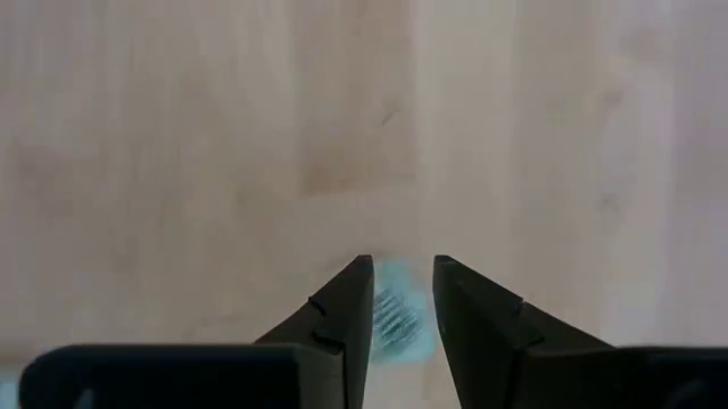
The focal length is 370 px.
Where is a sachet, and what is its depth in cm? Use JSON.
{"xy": [397, 312], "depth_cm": 16.4}
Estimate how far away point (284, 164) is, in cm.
14.5
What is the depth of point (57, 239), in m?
0.128
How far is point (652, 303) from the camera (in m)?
0.201
